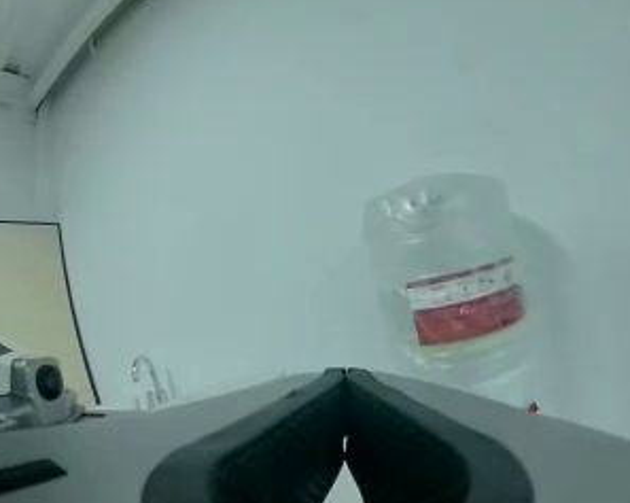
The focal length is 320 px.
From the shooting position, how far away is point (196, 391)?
108.0cm

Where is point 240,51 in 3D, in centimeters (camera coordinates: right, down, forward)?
(-26.0, -65.7, 93.8)

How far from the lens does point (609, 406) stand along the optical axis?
0.499m

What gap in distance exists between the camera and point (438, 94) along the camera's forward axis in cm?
65.3

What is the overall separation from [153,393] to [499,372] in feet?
3.701

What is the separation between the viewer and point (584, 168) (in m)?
0.513

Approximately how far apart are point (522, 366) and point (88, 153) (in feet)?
6.458

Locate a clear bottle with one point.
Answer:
(461, 281)

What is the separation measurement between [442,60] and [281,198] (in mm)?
548

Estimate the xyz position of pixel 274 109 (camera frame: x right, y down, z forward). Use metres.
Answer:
(-0.123, -0.411, 0.874)

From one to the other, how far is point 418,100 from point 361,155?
0.193 meters

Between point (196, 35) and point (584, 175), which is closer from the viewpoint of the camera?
point (584, 175)

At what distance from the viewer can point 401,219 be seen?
1.565ft

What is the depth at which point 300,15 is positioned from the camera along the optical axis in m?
0.823

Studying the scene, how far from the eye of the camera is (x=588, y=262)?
0.521 metres

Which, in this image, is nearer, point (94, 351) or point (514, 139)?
point (514, 139)

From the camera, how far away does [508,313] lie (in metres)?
0.430

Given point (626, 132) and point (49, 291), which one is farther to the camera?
point (49, 291)
